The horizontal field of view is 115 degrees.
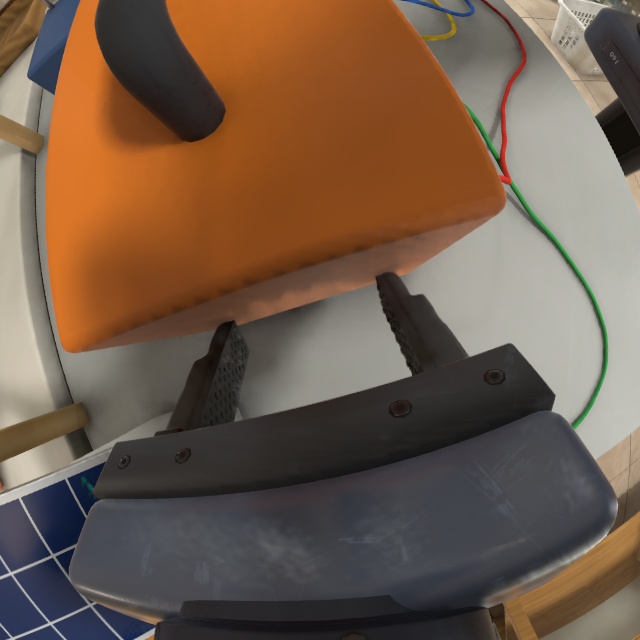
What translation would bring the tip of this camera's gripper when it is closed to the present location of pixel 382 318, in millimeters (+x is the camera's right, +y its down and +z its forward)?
(48, 1, 59)

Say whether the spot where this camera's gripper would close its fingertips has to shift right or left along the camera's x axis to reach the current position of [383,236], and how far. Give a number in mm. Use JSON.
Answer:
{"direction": "right", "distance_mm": 20}

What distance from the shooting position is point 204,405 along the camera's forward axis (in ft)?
0.34

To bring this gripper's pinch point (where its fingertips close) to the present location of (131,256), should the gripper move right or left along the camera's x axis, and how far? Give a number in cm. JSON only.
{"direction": "left", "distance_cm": 4.5}

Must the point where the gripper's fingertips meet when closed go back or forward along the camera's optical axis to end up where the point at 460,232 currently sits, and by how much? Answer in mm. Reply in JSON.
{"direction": "back", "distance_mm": 74}

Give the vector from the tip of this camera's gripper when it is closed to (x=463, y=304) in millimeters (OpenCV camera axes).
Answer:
(107, -8, 53)

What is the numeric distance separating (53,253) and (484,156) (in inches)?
5.13

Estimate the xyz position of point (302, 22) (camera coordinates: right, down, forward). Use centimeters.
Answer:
(-0.5, -9.0, 6.6)

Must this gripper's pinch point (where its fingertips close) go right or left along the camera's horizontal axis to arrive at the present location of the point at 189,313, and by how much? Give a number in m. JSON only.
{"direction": "left", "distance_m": 0.032}

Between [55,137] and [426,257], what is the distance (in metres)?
0.16

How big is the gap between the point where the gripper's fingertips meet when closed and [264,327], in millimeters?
77

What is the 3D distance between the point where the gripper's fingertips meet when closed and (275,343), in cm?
7.5

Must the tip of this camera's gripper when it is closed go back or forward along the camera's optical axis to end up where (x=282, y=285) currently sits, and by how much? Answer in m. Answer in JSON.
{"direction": "back", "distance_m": 0.066}

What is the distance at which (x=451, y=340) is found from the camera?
0.297 ft

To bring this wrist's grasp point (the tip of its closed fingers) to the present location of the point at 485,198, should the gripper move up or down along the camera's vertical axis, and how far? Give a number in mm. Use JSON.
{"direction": "up", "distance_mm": 26}

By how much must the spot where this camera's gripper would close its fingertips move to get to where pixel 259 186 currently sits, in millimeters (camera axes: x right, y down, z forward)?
(-9, -29, -87)

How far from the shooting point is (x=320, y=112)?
0.220 ft

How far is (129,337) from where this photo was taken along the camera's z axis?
0.09 m

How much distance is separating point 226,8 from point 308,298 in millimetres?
142

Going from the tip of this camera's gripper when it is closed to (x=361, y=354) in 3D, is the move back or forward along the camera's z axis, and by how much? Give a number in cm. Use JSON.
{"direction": "forward", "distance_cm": 6.2}
